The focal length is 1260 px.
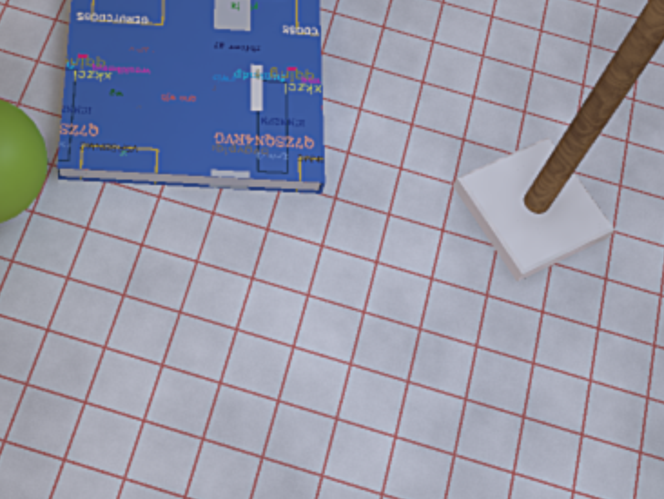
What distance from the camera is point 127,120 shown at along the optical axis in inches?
30.74

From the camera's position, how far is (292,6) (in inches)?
33.11

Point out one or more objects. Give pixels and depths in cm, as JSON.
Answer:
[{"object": "book", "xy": [195, 35], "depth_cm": 81.8}]

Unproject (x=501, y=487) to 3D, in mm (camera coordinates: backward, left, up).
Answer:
(-734, -96, -135)

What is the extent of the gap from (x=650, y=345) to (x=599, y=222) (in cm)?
8.2

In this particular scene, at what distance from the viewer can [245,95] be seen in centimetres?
80.4

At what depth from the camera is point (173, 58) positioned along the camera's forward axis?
0.807 meters

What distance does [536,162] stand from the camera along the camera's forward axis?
0.818 m

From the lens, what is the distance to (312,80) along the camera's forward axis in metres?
0.817

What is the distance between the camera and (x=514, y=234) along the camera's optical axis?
791mm

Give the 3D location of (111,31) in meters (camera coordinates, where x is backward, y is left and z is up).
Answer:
(-0.808, 0.143, 0.142)

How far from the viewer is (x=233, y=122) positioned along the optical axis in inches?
31.22
